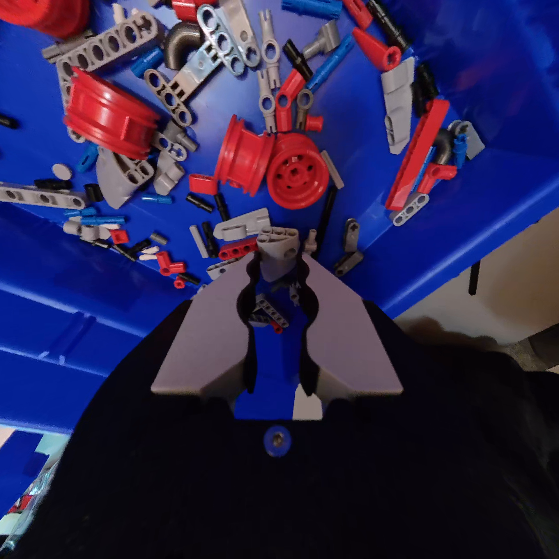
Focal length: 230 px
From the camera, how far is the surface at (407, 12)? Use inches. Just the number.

3.6

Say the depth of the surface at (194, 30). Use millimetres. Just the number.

94

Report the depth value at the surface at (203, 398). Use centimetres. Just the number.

6.3

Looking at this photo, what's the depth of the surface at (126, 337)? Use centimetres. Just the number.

13.2

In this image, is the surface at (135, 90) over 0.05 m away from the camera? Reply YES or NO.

YES.

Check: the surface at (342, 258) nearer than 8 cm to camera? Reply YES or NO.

NO.

